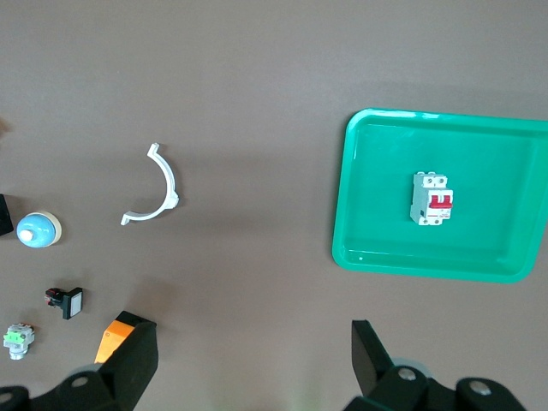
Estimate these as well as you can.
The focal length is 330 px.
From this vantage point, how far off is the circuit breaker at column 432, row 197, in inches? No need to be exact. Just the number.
19
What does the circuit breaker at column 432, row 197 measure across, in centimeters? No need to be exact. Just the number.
6
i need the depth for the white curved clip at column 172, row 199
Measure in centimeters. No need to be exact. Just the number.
55
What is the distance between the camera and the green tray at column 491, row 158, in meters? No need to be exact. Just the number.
0.53
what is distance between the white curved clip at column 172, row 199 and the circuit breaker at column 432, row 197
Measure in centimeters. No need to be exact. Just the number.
41
